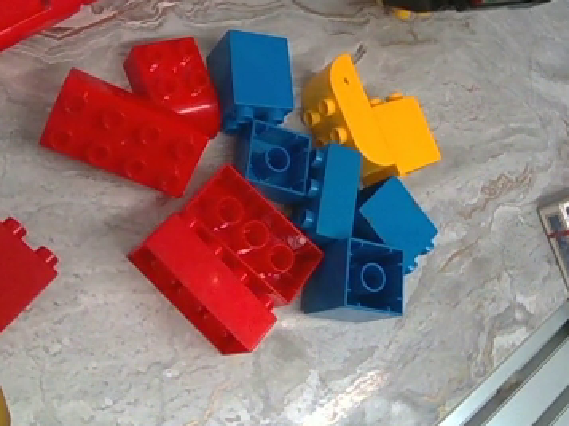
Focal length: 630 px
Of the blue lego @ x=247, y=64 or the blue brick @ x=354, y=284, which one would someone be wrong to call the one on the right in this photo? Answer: the blue lego
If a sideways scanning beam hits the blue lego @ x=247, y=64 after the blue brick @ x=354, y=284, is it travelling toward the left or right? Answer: left
